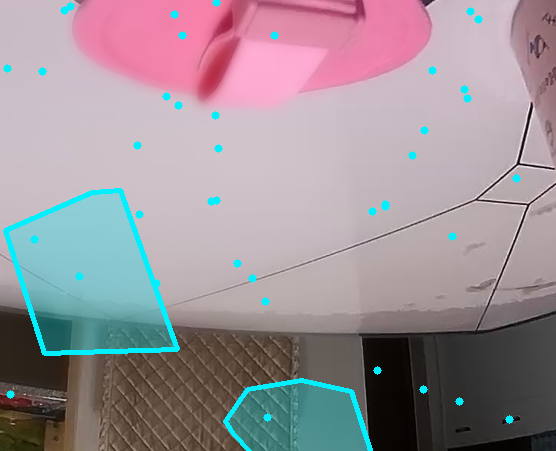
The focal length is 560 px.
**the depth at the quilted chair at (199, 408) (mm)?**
Roughly 1164 mm.

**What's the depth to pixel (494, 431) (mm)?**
Roughly 2627 mm.

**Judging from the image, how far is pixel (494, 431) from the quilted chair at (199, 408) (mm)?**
Close to 2043 mm.

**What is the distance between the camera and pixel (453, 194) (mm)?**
Pixel (453, 194) sits about 324 mm away.

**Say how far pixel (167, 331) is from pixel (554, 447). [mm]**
The distance is about 2180 mm.

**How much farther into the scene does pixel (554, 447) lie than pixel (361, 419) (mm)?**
Around 969 mm deeper.

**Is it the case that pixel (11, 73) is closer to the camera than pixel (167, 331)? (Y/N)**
Y

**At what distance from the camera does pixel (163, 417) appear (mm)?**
1139 mm or so.

